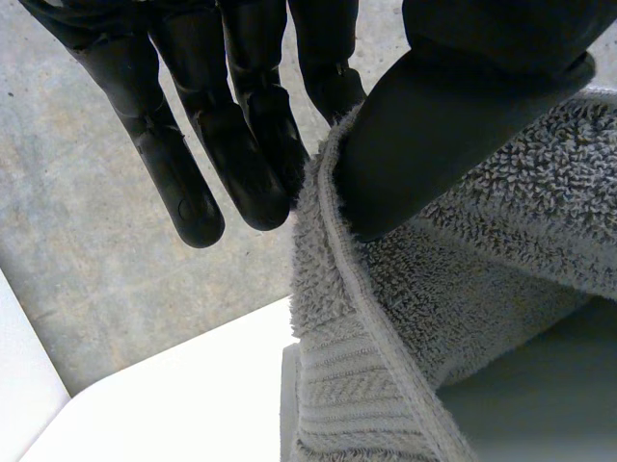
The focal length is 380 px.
Looking at this photo, would you say the point at (x=173, y=410) is nearer to the camera than the point at (x=23, y=178)?
A. Yes
B. No
Answer:
A.
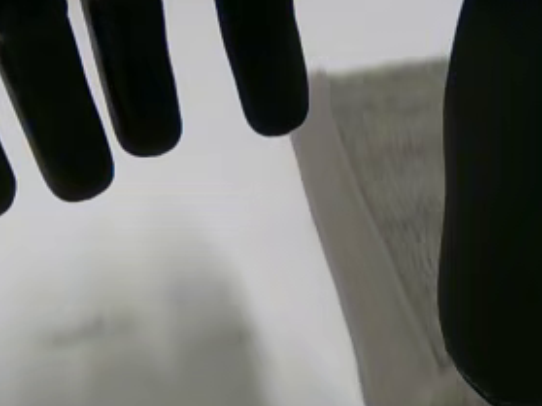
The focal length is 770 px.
Looking at this photo, would you say the point at (x=212, y=96) is nearer to the camera than the point at (x=269, y=305)?
A. Yes
B. No
Answer:
B.
